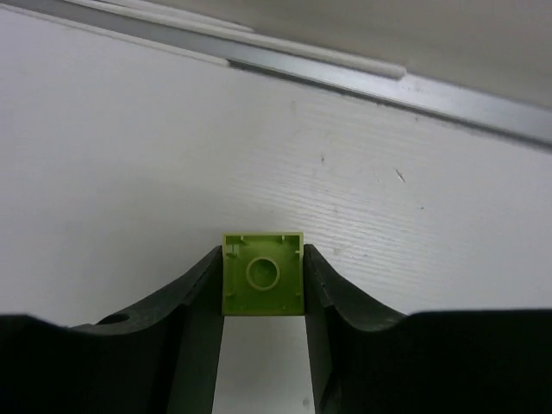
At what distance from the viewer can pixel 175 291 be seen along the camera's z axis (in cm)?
9.3

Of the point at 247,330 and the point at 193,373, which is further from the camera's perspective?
the point at 247,330

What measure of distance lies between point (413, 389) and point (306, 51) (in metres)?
0.21

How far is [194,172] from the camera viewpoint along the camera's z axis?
0.19m

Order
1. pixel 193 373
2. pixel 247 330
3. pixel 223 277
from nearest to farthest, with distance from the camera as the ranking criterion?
1. pixel 193 373
2. pixel 223 277
3. pixel 247 330

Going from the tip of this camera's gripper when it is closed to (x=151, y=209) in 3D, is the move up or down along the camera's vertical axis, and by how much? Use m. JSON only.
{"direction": "up", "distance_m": 0.019}

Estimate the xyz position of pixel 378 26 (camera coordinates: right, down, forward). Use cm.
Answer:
(6.0, -11.0, 20.3)

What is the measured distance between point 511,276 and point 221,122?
0.19 metres

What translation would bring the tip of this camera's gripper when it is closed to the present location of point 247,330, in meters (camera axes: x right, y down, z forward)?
(-0.012, 0.047, 0.038)

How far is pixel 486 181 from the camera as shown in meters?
0.20

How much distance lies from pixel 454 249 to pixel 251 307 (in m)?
0.13

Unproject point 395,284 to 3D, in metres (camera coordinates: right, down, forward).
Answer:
(0.066, 0.042, 0.192)

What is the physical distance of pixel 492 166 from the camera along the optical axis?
0.20 metres

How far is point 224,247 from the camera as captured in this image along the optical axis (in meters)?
0.14

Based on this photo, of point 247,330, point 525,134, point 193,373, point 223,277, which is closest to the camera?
point 193,373

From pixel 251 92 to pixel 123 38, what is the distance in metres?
0.09

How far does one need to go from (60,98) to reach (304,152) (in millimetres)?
145

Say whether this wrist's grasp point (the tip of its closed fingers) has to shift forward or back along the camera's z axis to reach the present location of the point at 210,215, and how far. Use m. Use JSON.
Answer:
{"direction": "forward", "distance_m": 0.043}

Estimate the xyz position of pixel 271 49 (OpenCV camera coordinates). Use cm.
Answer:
(-0.4, -9.9, 21.0)

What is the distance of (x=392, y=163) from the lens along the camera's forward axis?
19.9 cm

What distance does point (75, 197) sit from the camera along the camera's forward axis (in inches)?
7.50

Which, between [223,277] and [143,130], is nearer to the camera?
[223,277]

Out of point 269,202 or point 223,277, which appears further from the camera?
point 269,202

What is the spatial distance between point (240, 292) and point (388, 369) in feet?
0.32

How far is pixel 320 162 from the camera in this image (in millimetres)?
198

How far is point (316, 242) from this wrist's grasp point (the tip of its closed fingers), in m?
0.05

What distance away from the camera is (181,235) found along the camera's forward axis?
190 millimetres
